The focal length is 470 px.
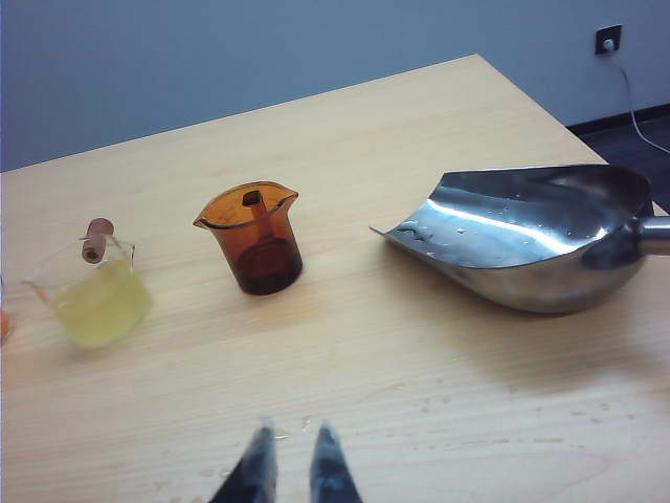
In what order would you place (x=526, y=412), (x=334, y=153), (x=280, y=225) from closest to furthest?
1. (x=526, y=412)
2. (x=280, y=225)
3. (x=334, y=153)

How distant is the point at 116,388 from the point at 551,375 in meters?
0.250

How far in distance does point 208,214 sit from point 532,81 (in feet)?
6.025

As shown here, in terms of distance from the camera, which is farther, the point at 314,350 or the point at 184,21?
the point at 184,21

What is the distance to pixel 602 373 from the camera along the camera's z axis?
22.9 centimetres

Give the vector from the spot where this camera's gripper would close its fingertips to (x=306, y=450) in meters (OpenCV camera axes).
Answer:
(-0.008, 0.060, 0.136)

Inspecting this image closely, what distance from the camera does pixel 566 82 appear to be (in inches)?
73.14

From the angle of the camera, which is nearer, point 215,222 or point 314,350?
point 314,350

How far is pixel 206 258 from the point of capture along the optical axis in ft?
1.292

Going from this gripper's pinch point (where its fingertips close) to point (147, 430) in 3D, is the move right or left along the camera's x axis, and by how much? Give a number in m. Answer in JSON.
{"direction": "left", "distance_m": 0.098}

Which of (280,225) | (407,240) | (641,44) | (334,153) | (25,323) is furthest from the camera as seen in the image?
(641,44)

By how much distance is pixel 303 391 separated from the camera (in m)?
0.260

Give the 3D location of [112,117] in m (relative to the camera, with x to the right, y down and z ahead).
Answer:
(-0.819, -0.473, 1.716)

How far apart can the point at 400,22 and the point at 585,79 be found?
0.779 m

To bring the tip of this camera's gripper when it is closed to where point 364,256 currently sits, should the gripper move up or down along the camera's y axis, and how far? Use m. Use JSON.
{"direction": "up", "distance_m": 0.033}

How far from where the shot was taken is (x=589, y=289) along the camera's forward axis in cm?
23.8

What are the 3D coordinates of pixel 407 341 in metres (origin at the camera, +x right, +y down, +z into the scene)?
(0.038, 0.052, 0.272)

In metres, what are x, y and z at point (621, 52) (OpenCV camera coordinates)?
(1.062, -0.746, 1.808)

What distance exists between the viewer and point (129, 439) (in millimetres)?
261

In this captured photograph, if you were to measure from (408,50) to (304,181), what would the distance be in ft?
4.710

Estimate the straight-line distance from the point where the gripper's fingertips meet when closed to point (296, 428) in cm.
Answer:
15.7

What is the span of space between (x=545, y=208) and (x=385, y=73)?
1562 millimetres

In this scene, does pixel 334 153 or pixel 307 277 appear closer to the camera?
pixel 307 277

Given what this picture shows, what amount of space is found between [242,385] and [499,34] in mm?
1797

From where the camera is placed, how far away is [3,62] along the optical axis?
157.8 cm

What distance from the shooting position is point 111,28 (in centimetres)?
155.2

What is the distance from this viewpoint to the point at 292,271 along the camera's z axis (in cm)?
33.8
